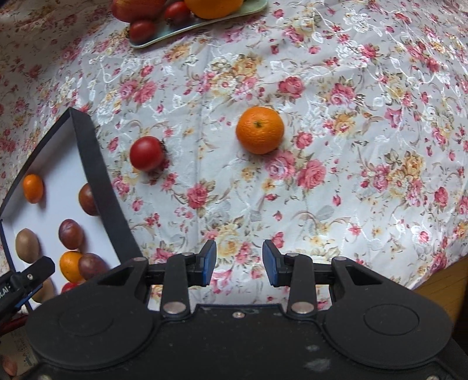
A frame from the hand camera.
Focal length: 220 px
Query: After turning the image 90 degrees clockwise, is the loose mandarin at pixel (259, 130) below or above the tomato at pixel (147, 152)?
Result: below
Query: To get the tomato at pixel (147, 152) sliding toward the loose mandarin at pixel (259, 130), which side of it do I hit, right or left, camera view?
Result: left
